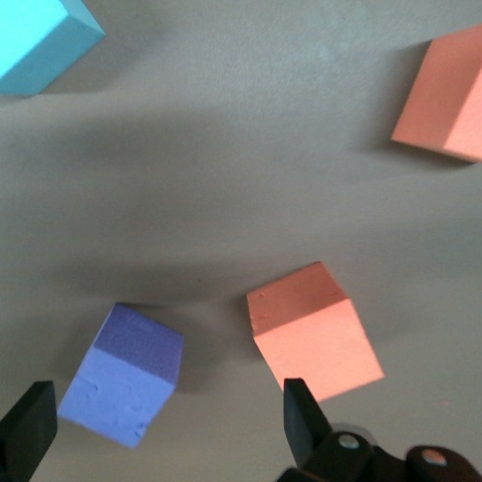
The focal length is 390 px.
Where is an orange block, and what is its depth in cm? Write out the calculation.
Position in the image: (315, 332)
Opposite edges: (284, 277), (335, 395)
Apparent span = √((335 − 284)² + (395 − 277)²) = 129 px
Real span ≈ 8.2 cm
Distance from the camera = focal length × real span / apparent span = 390 × 8.2 / 129 = 24.8 cm
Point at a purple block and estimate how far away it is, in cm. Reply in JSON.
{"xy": [123, 378], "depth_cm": 24.7}
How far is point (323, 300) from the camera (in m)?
0.229
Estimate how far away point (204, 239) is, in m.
0.274
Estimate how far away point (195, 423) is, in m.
0.330
